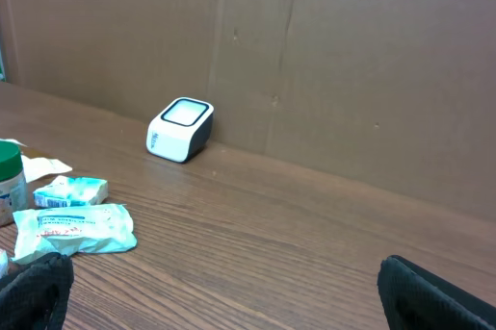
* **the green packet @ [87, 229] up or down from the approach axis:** down
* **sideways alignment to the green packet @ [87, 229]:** left 15.9 centimetres
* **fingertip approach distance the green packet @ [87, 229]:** 20.3 centimetres
